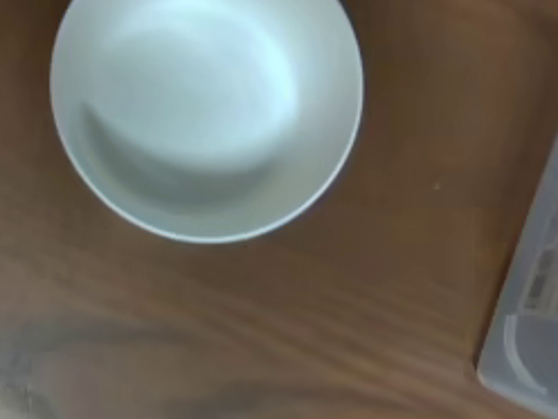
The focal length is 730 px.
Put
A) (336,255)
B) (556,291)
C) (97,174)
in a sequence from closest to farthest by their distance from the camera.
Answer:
(97,174) → (556,291) → (336,255)

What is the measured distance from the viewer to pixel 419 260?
351mm

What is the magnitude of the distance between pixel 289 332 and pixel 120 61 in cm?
14.0

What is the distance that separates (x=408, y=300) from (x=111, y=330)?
134 mm

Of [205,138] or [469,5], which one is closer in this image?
[205,138]

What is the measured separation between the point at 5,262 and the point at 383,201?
170mm

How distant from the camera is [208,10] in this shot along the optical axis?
1.060ft

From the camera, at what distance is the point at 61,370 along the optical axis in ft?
0.99

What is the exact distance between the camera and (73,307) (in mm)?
305

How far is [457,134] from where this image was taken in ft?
1.18

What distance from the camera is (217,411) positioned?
12.62 inches

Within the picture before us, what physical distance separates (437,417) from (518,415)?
0.04 metres

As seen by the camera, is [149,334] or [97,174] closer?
[97,174]

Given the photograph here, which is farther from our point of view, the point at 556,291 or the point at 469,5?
the point at 469,5

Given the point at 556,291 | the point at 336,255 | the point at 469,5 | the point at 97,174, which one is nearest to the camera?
the point at 97,174

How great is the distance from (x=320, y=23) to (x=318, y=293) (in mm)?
115

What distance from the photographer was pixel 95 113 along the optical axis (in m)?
0.31

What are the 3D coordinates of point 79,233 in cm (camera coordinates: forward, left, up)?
(30.8, 8.6, -1.0)

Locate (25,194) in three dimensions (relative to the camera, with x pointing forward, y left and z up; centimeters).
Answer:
(30.2, 10.9, 0.7)

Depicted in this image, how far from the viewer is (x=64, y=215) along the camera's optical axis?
1.005 ft

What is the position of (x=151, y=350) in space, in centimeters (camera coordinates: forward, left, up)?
(31.4, 5.5, -6.1)

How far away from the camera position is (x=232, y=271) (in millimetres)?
326
